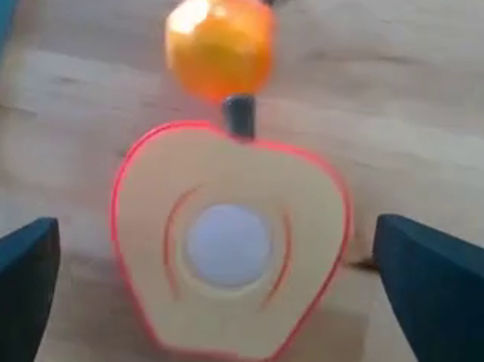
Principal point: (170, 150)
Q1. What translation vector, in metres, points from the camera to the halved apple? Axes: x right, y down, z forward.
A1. (0.012, 0.022, 0.116)

